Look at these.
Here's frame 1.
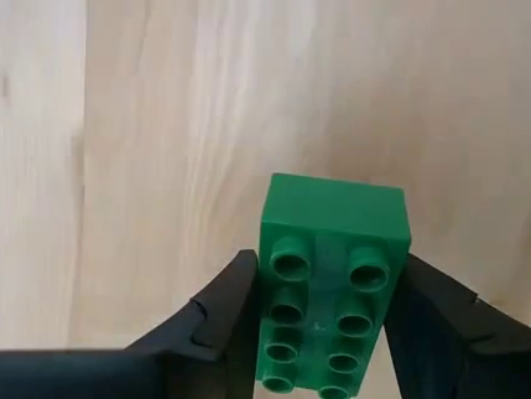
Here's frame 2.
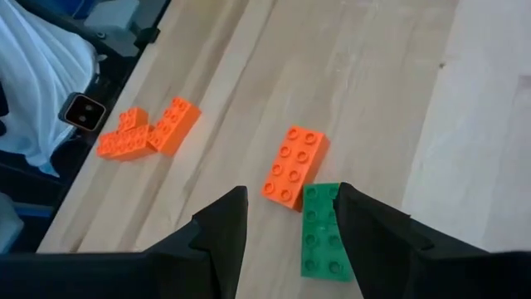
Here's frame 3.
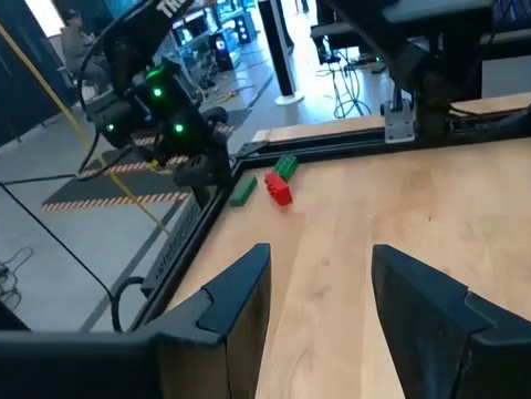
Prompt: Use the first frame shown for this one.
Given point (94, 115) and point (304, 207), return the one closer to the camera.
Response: Point (304, 207).

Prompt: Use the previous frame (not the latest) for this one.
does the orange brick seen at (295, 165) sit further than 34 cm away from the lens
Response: No.

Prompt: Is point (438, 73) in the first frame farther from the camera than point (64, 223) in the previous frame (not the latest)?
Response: No.

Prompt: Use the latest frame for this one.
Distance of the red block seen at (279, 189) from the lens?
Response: 57.2 cm.

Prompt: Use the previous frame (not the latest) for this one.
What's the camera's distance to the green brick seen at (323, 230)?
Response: 18.2 cm.

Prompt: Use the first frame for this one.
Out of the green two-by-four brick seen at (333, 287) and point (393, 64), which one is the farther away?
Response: Point (393, 64).

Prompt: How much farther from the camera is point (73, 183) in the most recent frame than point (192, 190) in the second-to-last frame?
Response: 301.1 cm.

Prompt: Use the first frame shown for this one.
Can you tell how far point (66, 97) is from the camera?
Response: 16.9 cm.

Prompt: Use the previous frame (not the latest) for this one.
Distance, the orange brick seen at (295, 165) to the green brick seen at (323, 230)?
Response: 5.4 cm.

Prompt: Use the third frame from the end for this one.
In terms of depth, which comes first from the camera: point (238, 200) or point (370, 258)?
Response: Point (370, 258).

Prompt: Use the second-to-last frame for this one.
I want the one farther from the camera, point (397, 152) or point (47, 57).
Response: Point (47, 57).

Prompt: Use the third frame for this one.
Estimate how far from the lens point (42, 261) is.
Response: 234.4 cm.

